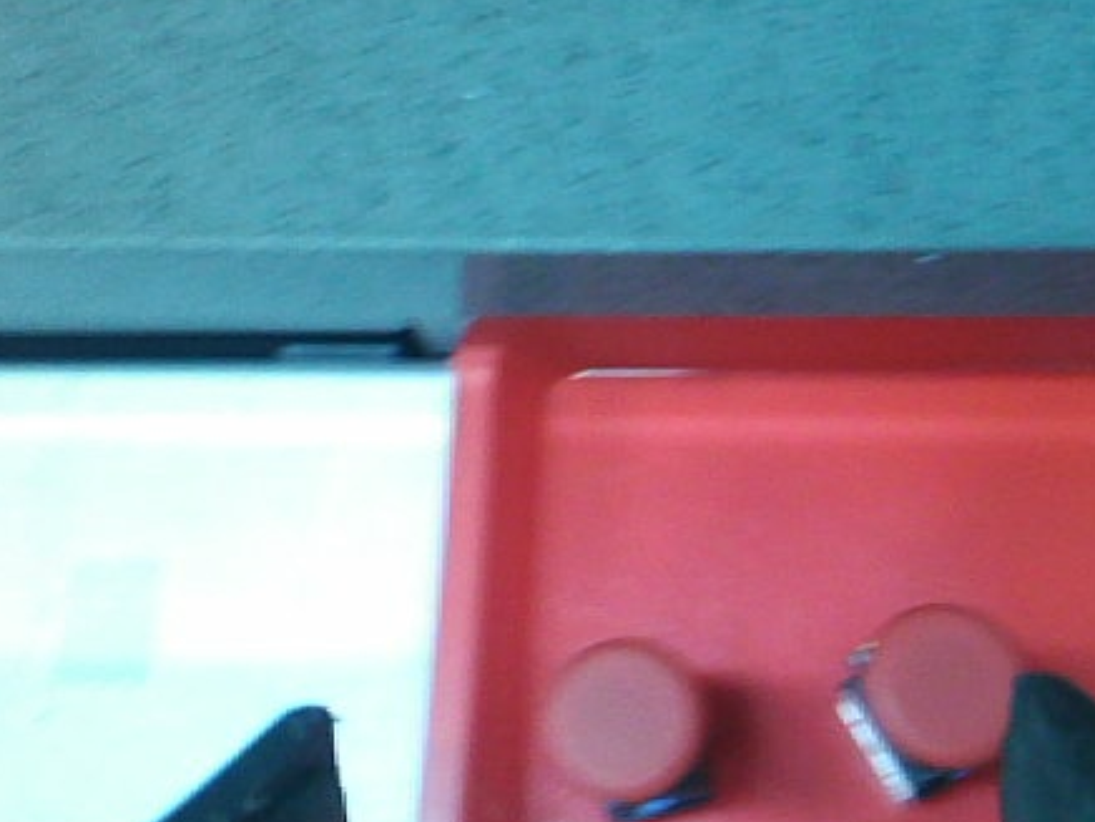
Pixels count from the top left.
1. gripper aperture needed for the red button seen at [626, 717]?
37 mm.
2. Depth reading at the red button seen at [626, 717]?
286 mm.
